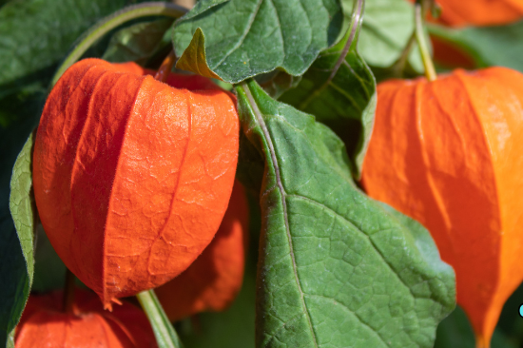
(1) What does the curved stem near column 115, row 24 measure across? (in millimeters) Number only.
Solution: 3
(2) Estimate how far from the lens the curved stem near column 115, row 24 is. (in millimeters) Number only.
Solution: 189
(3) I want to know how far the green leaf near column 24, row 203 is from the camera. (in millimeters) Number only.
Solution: 174
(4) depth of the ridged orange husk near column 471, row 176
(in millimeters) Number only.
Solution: 187
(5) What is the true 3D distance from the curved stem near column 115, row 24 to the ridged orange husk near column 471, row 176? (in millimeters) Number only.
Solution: 79
